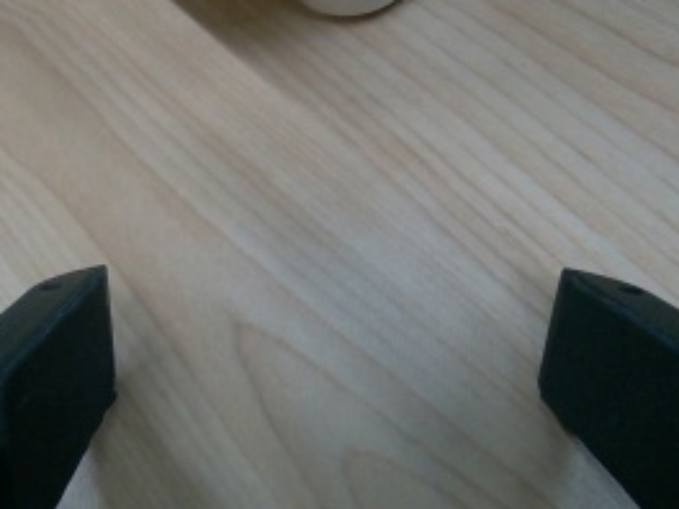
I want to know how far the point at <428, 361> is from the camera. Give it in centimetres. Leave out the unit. 10.5
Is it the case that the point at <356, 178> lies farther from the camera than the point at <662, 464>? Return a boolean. true
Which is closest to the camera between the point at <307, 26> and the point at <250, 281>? point at <250, 281>
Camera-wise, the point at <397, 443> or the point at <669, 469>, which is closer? point at <669, 469>
